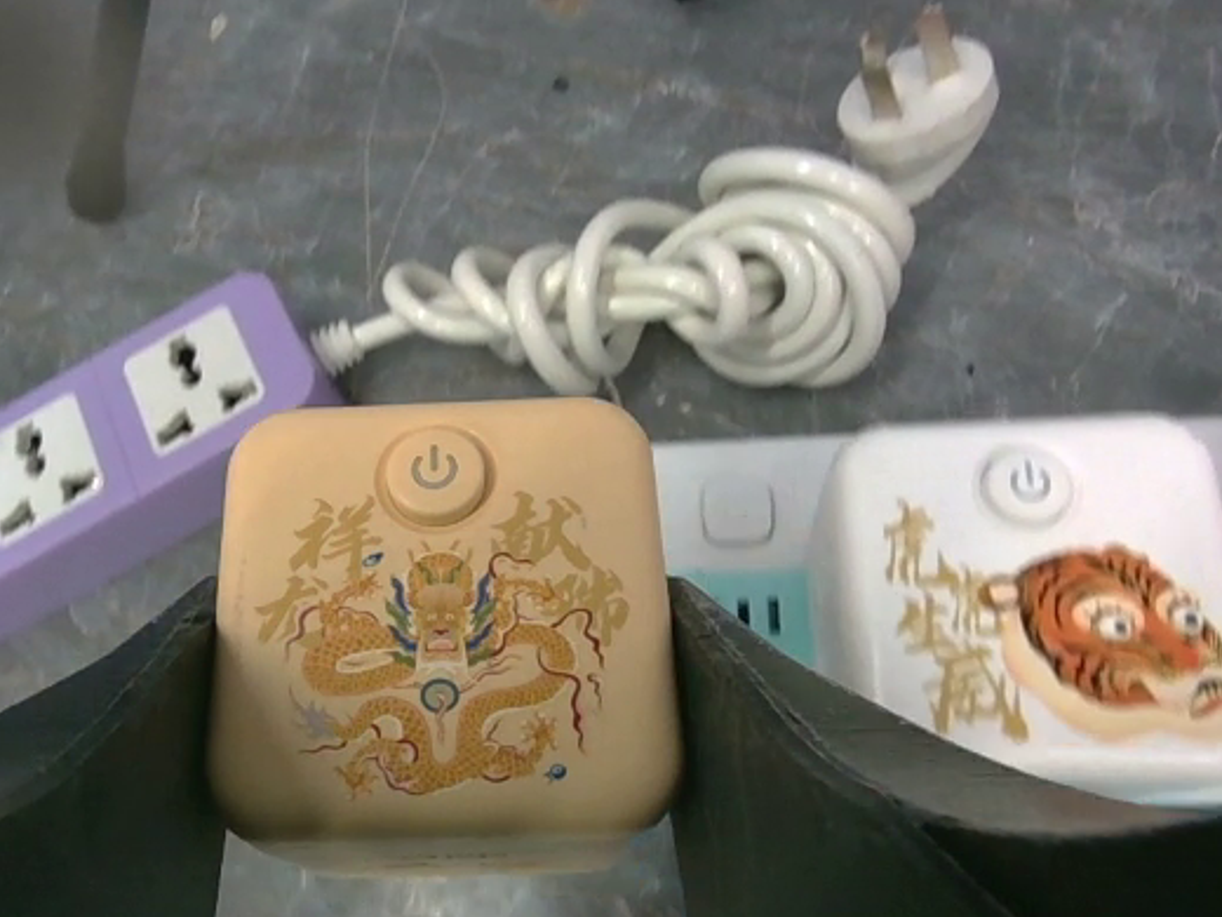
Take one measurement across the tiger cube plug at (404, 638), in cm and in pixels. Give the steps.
Real span ~ 5.4 cm
Edge pixels: (219, 643), (667, 633)
Apparent span = sqrt((667 - 219)**2 + (643 - 633)**2) = 448 px
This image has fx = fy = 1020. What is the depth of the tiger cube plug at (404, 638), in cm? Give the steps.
Depth = focal length * real span / apparent span = 1020 * 5.4 / 448 = 12.3 cm
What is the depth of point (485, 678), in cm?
11.8
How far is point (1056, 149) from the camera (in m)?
0.273
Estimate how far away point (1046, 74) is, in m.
0.282
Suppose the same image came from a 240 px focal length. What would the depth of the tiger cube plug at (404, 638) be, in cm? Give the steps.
Depth = focal length * real span / apparent span = 240 * 5.4 / 448 = 2.9 cm
